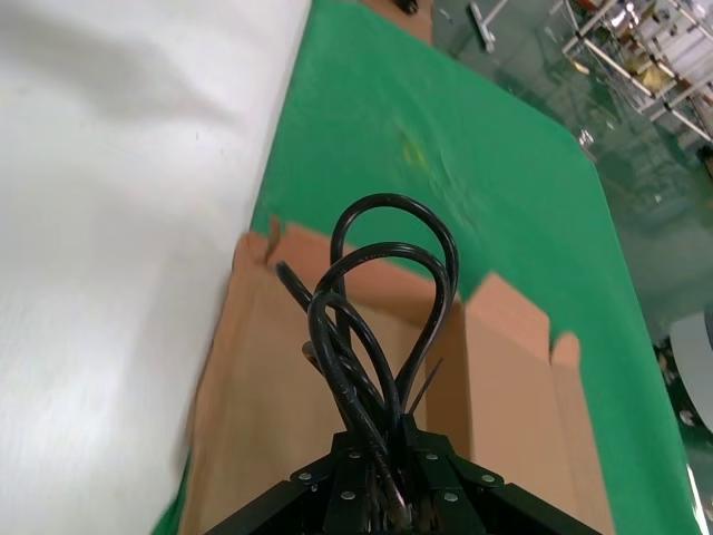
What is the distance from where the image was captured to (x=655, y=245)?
9.040 feet

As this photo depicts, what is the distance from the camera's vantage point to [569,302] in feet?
1.885

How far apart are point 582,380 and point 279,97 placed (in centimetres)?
48.7

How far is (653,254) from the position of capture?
105.59 inches

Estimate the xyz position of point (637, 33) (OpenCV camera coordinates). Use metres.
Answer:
(2.429, -2.057, 3.757)

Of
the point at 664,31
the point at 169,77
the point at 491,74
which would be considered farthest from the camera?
the point at 664,31

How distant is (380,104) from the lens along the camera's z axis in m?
0.584

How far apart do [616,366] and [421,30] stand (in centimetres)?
130.7

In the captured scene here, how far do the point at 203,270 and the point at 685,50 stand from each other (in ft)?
15.700

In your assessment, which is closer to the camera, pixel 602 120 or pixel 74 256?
pixel 74 256

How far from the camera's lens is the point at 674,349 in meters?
1.834

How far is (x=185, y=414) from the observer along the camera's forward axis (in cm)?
29.7

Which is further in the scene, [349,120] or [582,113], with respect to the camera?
[582,113]

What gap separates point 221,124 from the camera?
0.441 metres

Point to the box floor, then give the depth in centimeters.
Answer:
[255, 412], 31.5 centimeters

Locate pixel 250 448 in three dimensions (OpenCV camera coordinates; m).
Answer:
(-0.075, 0.124, 0.302)

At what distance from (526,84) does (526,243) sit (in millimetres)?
2930

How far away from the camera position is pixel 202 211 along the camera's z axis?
0.380 m
